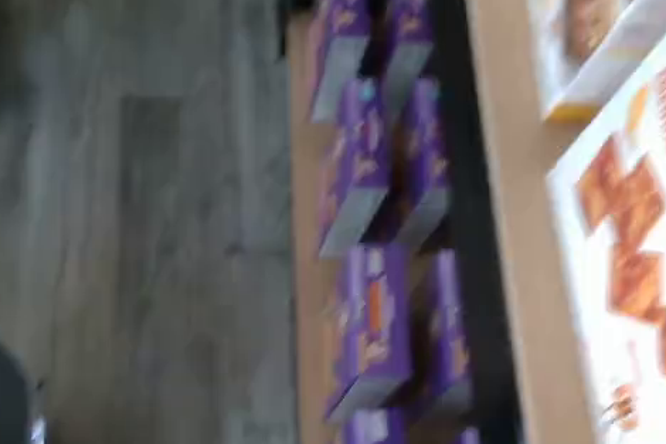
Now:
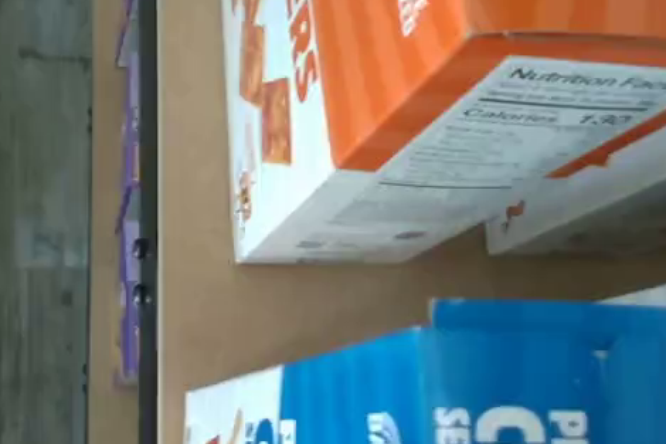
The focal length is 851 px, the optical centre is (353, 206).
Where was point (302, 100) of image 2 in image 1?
out of view
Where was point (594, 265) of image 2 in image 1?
out of view
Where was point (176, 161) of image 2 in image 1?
[539, 372]
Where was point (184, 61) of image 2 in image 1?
[532, 278]
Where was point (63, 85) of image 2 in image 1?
[265, 279]
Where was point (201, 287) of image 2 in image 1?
out of view
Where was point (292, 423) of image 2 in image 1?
out of view
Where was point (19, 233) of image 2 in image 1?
[230, 423]
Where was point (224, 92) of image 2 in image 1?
[570, 305]
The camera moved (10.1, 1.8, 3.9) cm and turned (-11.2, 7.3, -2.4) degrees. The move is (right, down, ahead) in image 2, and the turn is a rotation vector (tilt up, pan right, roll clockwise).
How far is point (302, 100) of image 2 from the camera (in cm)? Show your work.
Match in image 1: out of view, so can't triangulate
Depth ~ 24.4 cm
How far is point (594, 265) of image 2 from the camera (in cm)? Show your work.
Match in image 1: out of view, so can't triangulate
Depth ~ 38.5 cm
